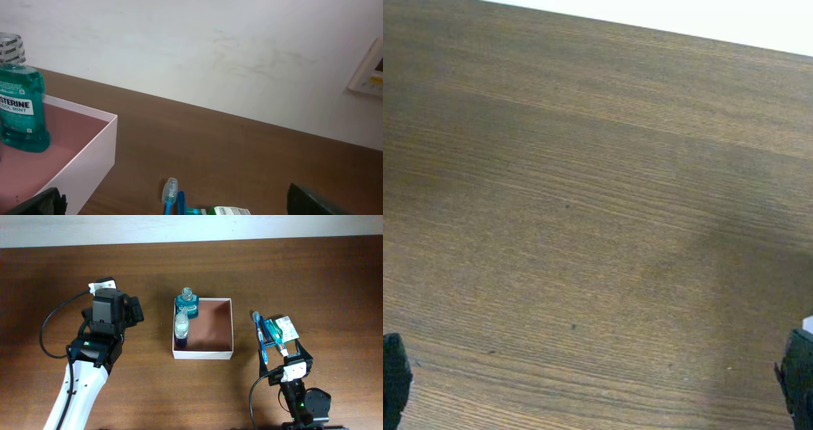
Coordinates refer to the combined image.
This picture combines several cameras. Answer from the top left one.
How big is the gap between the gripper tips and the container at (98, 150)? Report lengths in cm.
20.5 centimetres
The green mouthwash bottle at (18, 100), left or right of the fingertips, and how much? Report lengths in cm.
left: 20.8 centimetres
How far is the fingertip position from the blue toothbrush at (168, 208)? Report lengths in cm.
21.8 centimetres
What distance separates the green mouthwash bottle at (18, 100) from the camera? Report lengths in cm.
30.0 centimetres
